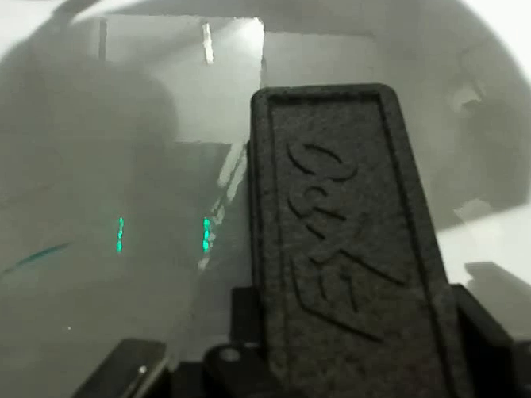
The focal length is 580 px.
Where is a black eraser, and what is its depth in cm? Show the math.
Location: (350, 263)
Endpoints: (257, 288), (437, 244)
Size in pixels = √((437 − 257)² + (288 − 244)²) = 185 px
Real size ≈ 4.9 cm
Distance from the camera = focal length × real size ÷ size in pixels = 580 × 4.9 ÷ 185 = 15.4 cm
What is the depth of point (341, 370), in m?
0.14
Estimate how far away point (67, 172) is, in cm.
22.2
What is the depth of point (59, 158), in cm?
22.6
